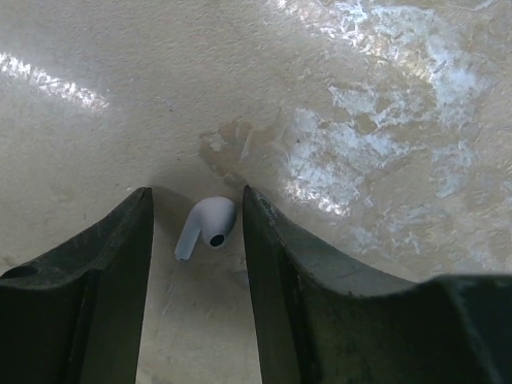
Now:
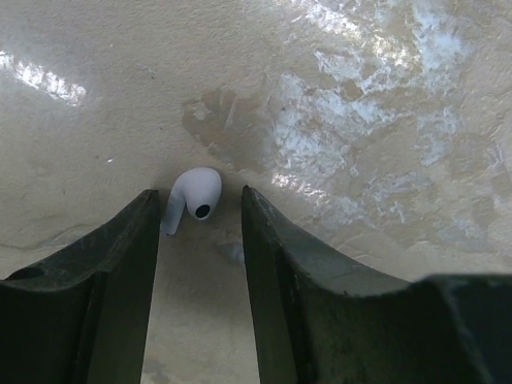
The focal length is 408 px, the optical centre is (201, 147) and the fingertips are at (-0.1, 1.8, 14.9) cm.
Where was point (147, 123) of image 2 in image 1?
[165, 153]
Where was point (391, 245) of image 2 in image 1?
[406, 275]
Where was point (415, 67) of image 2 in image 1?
[429, 102]
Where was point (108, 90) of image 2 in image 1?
[129, 121]
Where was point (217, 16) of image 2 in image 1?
[233, 52]
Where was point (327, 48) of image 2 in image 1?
[341, 83]
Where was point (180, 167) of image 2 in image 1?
[196, 196]
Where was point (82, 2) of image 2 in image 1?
[104, 39]
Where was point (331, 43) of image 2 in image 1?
[345, 79]
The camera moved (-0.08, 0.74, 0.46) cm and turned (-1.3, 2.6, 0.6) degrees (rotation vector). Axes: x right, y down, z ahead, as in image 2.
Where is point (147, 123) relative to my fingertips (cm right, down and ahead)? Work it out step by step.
Same point in image 1: (165, 153)
Lens distortion: small
Without the rotation = (165, 153) rotated by (1.3, -2.6, -0.6) degrees = (146, 144)
Parallax in y = 144 - 123 = 21 px
Pixels from centre = 144 - 147 = -3 px
Depth = (focal length * move down - pixels from centre * move ahead) / parallax = (408 * 0.74 - (-3) * 0.46) / 21 = (301.92 - (-1.38)) / 21 = 303.3 / 21 = 14.4 cm
Right of the camera = (x - centre x) * depth / focal length = (147 - 201) * 14.4 / 408 = -1.9 cm
Down from the camera = (y - centre y) * depth / focal length = (123 - 147) * 14.4 / 408 = -0.8 cm
Offset = (right, down, depth) - fingertips = (-1.9, -0.8, 14.4) - (-0.1, 1.8, 14.9) = (-1.8, -2.6, -0.5) cm
Would the fingertips close on that exact spot? no
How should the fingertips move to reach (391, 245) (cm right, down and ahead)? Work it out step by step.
Same point in image 1: (406, 275)
Lens distortion: small
Without the rotation = (406, 275) rotated by (1.3, -2.6, -0.6) degrees = (383, 260)
Parallax in y = 260 - 245 = 15 px
Pixels from centre = 260 - 147 = 113 px
Depth = (focal length * move down - pixels from centre * move ahead) / parallax = (408 * 0.74 - 113 * 0.46) / 15 = (301.92 - 51.98) / 15 = 249.94 / 15 = 16.7 cm
Right of the camera = (x - centre x) * depth / focal length = (391 - 201) * 16.7 / 408 = 7.8 cm
Down from the camera = (y - centre y) * depth / focal length = (245 - 147) * 16.7 / 408 = 4.0 cm
Offset = (right, down, depth) - fingertips = (7.8, 4.0, 16.7) - (-0.1, 1.8, 14.9) = (7.9, 2.2, 1.8) cm
Would the fingertips close on that exact spot? no
